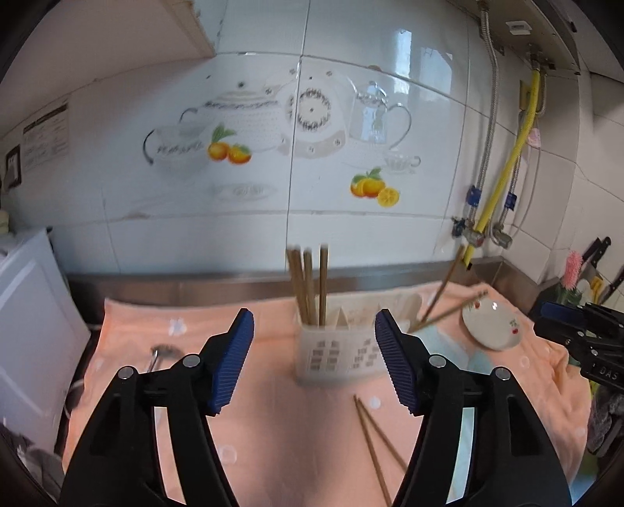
Q: Checking: how far is the white slotted utensil holder at (335, 351) from my camera right now? Give it in inches.
A: 12.0 inches
Q: Estimate the distance between the camera and pixel (257, 369). Give it in inches.
A: 14.1 inches
Q: Would you say pixel (280, 346) or the metal spoon at (156, 355) is farther from the camera?
A: pixel (280, 346)
